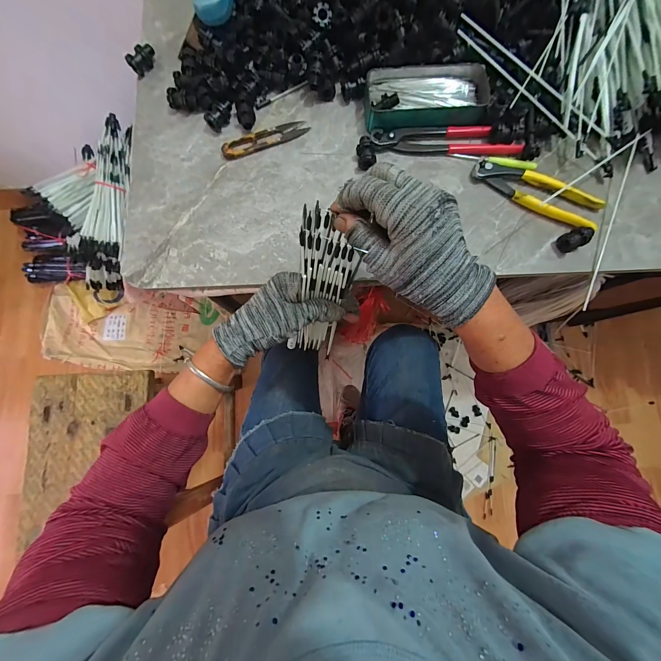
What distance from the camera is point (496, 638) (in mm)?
164

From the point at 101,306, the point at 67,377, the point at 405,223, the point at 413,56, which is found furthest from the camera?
the point at 101,306

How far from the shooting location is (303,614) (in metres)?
0.182

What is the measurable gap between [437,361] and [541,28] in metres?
0.495

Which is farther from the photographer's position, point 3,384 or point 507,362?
point 3,384

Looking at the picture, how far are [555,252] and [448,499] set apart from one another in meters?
0.385

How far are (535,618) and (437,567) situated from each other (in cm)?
6.1

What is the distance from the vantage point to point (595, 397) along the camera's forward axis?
1.135 m

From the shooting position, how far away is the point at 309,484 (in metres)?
0.408

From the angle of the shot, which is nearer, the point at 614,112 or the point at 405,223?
the point at 405,223

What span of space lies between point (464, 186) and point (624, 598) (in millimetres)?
410

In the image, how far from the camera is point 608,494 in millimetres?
210

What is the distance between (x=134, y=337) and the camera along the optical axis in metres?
1.164

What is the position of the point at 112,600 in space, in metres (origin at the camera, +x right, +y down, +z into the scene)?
(-0.139, 0.173, 0.191)

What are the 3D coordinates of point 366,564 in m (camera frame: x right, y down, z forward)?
(0.028, 0.177, 0.227)

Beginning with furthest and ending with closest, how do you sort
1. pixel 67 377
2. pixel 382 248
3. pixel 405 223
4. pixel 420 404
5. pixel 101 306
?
pixel 101 306, pixel 67 377, pixel 420 404, pixel 382 248, pixel 405 223

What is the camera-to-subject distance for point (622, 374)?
1143 millimetres

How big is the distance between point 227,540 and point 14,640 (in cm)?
12.2

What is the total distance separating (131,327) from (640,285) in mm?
1771

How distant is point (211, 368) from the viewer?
295 millimetres

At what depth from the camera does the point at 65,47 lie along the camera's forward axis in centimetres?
123.5

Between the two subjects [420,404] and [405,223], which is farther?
[420,404]

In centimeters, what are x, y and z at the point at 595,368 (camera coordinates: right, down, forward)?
(100.8, 14.6, 113.7)
